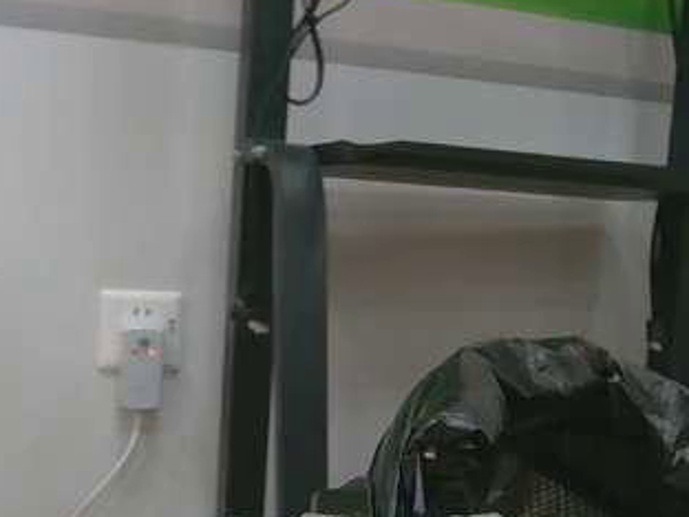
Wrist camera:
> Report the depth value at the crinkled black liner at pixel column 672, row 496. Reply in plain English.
Measured from the camera, the crinkled black liner at pixel column 672, row 496 is 27.9 cm away.
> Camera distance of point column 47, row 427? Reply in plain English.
The range from the camera to point column 47, row 427 is 89.1 cm.
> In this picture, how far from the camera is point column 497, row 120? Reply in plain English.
The range from the camera to point column 497, row 120 is 103.6 cm.
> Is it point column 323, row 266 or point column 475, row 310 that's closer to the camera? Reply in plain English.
Depth-wise, of point column 323, row 266 and point column 475, row 310, the nearer is point column 323, row 266.
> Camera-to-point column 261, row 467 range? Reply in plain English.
The estimated depth of point column 261, row 467 from the camera is 82.7 cm.
